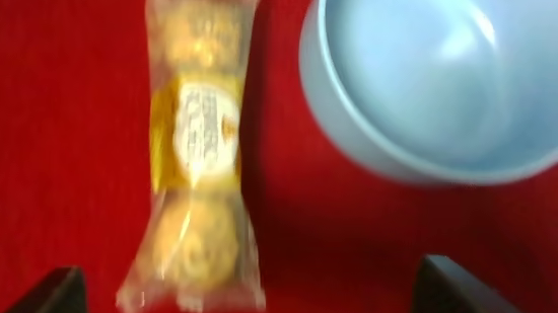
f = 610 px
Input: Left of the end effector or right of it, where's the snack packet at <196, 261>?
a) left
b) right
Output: a
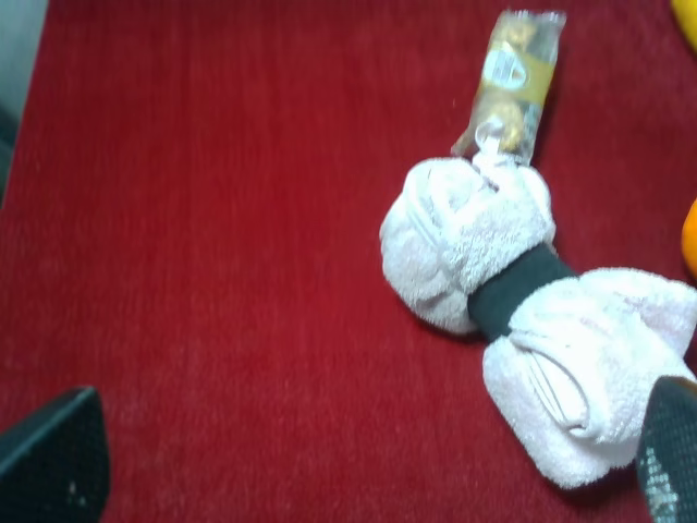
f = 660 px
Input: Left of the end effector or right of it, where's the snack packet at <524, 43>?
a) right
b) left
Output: a
